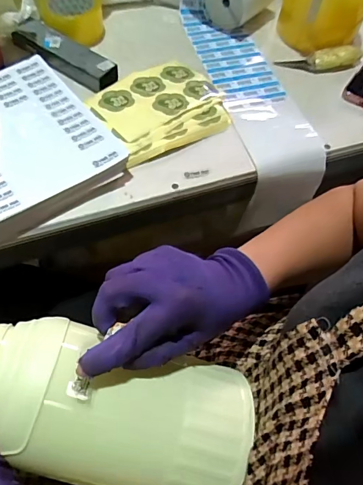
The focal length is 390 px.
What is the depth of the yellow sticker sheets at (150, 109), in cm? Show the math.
Edges: (110, 131), (216, 88)
Physical size: about 17.7 cm
Size in the image = sqrt((216 - 110)^2 + (131 - 88)^2) = 114 px
Distance = focal length * physical size / size in the image = 390 * 17.7 / 114 = 60.6 cm
